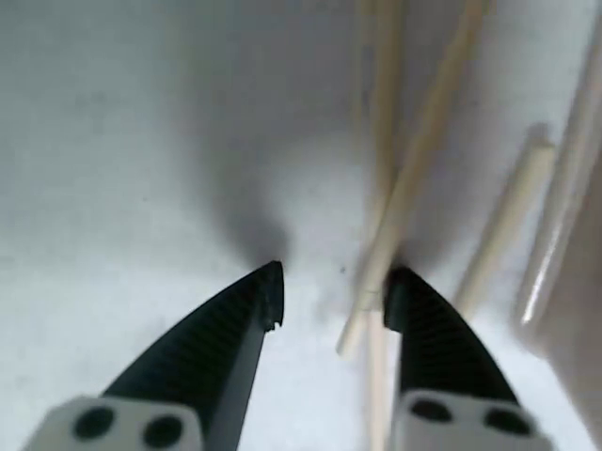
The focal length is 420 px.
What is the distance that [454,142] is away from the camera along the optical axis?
4.69 inches

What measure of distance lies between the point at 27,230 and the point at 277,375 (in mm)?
98

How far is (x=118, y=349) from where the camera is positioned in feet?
0.514

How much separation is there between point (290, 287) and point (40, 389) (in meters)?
0.110

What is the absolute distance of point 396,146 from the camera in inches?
4.73

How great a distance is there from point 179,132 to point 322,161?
1.62 inches

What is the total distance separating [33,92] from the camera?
115 millimetres

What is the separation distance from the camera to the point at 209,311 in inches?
4.34

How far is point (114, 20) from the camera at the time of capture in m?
0.107

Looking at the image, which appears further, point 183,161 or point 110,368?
point 110,368

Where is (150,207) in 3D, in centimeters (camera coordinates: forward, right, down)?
(13.1, -4.9, -0.6)

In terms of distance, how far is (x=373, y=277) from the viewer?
0.138 m

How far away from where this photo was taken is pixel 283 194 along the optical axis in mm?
127

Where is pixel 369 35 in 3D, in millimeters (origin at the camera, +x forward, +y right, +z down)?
(107, 15, -48)

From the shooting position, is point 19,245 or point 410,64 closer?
point 410,64

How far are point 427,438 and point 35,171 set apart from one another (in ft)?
0.413

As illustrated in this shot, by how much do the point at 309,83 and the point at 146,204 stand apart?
62 millimetres

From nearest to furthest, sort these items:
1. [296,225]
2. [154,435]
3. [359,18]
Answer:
[154,435] < [359,18] < [296,225]

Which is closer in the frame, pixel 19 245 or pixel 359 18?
pixel 359 18

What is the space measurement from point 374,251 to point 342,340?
38mm

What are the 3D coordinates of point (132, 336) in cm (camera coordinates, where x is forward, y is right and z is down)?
(15.4, -6.4, 4.0)

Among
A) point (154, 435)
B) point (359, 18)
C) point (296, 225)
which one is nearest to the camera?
point (154, 435)

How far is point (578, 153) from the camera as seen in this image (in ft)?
0.390
